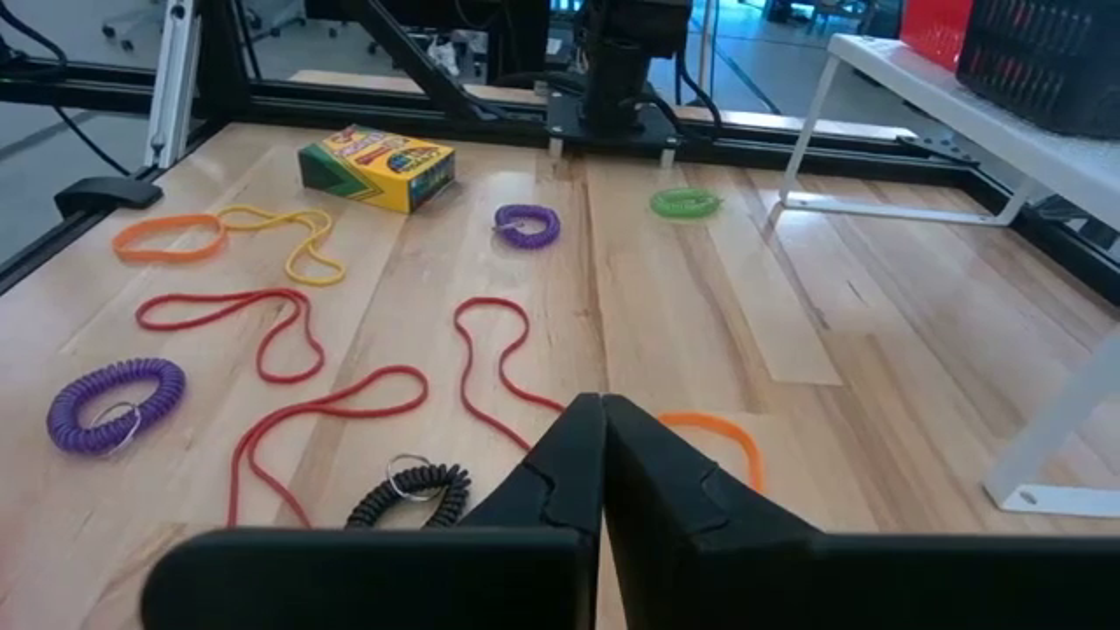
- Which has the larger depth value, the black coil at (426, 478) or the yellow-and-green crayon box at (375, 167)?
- the yellow-and-green crayon box
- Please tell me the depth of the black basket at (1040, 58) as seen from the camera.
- 27.9 centimetres
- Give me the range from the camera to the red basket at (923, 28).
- 37.2 centimetres
